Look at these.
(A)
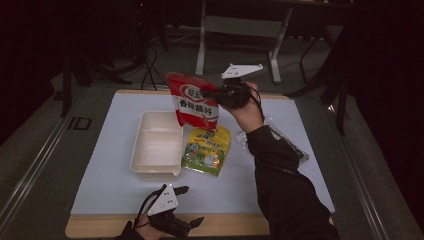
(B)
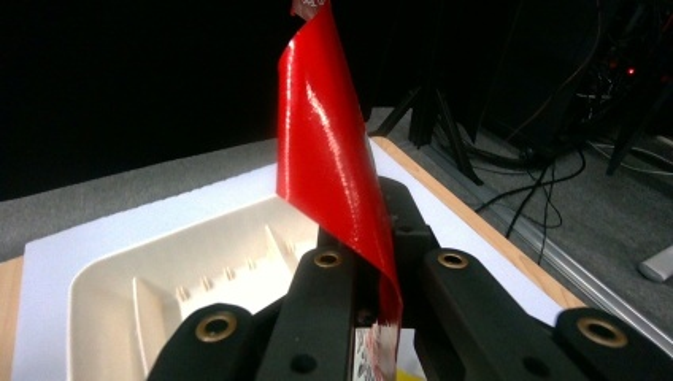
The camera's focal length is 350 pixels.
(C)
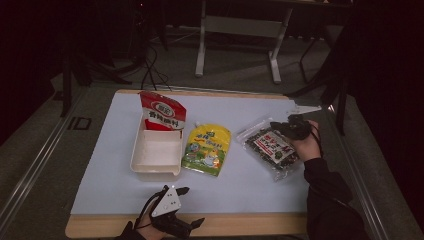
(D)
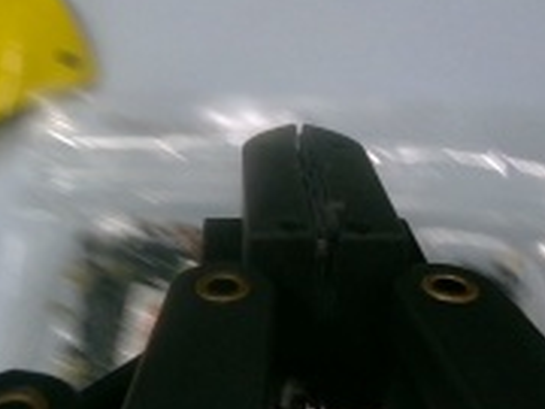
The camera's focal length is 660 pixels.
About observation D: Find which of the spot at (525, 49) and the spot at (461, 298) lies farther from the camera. the spot at (525, 49)
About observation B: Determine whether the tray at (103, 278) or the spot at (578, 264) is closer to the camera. the tray at (103, 278)
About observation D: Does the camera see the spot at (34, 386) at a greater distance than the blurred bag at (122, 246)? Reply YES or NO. NO
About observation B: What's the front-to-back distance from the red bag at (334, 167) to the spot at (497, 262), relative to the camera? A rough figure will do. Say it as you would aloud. three hundred twenty-eight millimetres
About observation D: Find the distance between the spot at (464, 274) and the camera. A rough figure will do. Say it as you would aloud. seventy-nine millimetres
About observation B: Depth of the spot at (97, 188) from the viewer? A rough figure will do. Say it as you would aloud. one thousand four hundred forty-seven millimetres
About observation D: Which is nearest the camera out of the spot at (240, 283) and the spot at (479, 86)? the spot at (240, 283)
